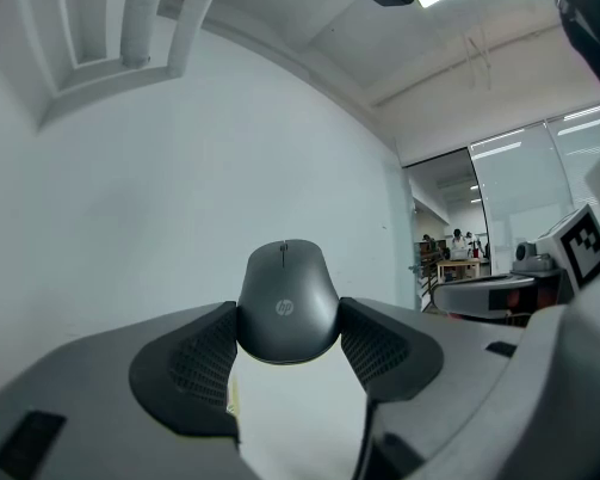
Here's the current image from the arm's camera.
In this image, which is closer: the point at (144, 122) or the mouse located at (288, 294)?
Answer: the mouse located at (288, 294)
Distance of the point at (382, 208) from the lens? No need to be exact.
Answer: 155 centimeters
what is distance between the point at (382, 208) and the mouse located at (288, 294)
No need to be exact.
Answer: 167 centimeters
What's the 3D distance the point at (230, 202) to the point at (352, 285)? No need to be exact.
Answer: 92 centimeters
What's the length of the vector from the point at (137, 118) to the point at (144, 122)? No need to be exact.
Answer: 3 centimeters
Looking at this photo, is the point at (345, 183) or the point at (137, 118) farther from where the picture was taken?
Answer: the point at (345, 183)
